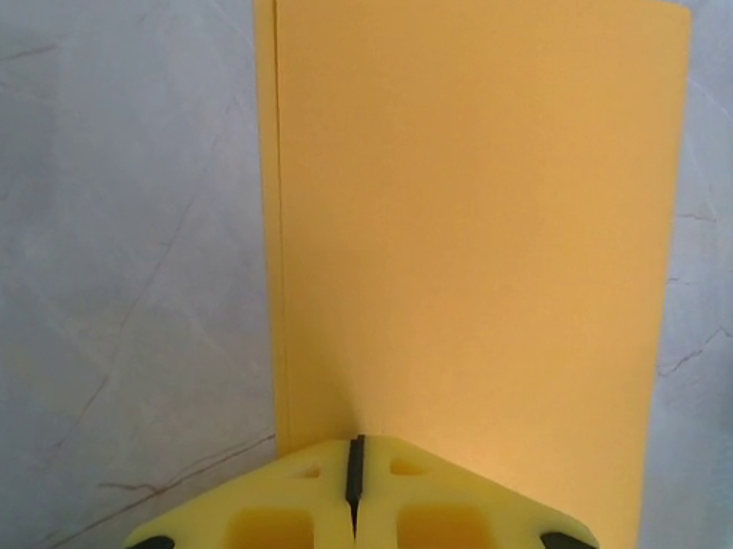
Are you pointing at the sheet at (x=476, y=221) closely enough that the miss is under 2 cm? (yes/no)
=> no
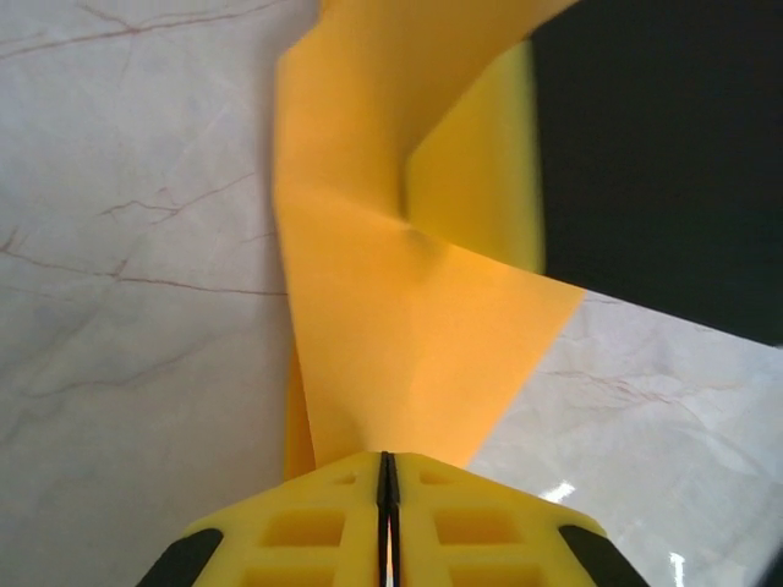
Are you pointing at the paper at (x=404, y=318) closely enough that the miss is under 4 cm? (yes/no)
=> yes
